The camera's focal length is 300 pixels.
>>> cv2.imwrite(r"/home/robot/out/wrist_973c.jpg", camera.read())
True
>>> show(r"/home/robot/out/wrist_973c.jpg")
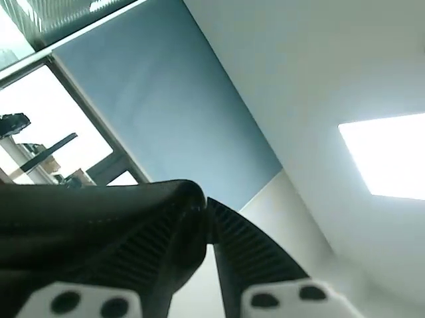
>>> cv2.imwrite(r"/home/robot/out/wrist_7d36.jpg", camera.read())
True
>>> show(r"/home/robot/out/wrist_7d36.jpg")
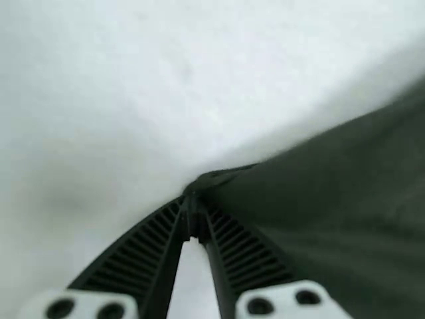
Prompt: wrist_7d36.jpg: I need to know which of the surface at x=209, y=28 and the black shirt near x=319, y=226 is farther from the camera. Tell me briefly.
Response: The black shirt near x=319, y=226.

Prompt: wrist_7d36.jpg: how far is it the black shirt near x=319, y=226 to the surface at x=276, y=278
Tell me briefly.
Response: Approximately 0.2 ft.

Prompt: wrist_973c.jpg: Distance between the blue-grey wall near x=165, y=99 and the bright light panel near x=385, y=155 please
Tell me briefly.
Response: About 4.6 ft, straight-line.

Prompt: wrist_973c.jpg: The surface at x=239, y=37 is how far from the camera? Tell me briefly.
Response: About 5.8 ft from the camera.

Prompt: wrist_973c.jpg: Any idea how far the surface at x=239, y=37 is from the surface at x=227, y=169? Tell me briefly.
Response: Around 3.4 ft, point to point.

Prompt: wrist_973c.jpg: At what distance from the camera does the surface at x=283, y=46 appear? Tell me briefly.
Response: 5.1 ft.

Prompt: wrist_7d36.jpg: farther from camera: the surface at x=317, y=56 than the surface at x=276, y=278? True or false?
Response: true

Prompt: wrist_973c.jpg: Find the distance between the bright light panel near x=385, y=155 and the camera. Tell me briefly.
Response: The depth is 4.7 ft.

